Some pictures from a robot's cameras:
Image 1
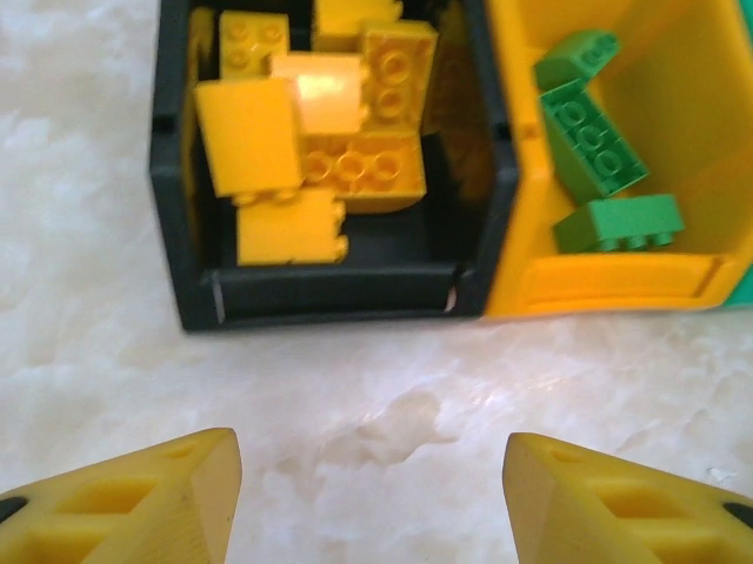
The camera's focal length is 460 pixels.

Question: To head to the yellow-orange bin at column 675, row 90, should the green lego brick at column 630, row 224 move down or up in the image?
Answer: up

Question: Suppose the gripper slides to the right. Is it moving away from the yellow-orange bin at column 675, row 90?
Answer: no

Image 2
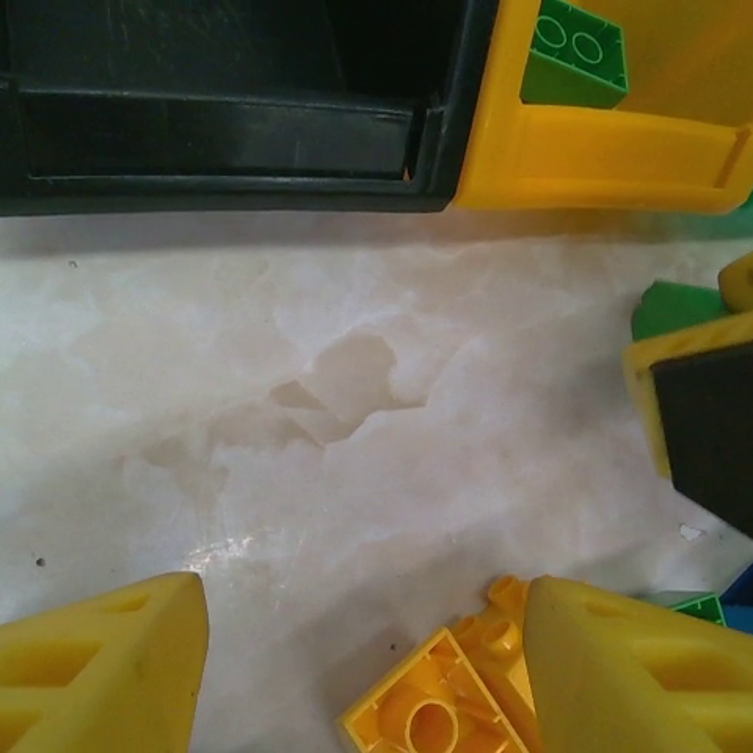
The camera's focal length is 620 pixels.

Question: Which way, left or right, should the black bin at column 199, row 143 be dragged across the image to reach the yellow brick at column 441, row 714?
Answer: right

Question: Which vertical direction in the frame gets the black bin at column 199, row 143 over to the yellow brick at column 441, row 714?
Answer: down

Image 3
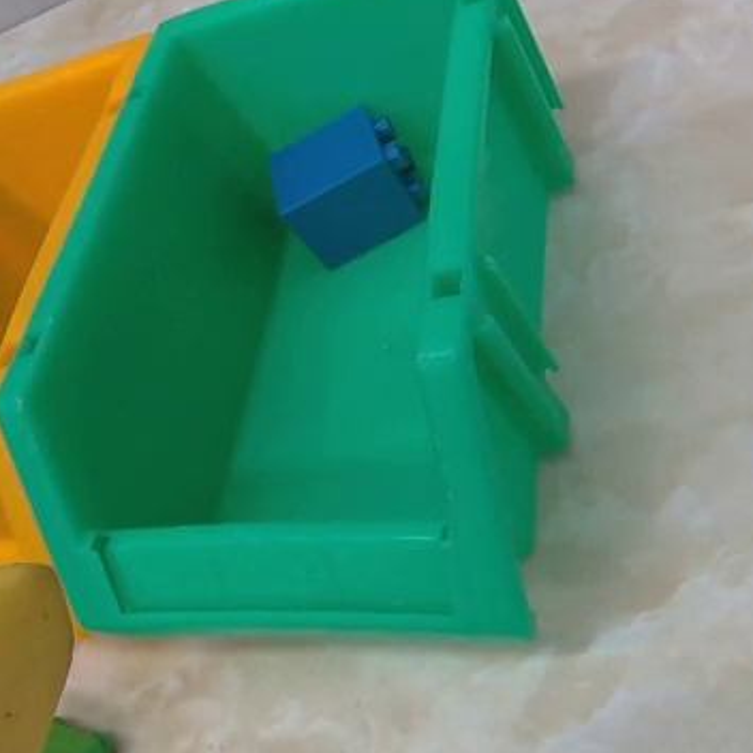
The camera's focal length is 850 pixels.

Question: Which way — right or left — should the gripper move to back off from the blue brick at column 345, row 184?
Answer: right

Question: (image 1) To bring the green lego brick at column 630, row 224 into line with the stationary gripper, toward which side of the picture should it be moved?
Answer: left

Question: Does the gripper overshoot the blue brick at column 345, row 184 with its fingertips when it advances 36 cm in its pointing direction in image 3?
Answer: yes

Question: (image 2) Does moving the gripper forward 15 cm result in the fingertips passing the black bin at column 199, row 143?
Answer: yes

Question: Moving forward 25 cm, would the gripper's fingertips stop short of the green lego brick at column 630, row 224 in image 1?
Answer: no

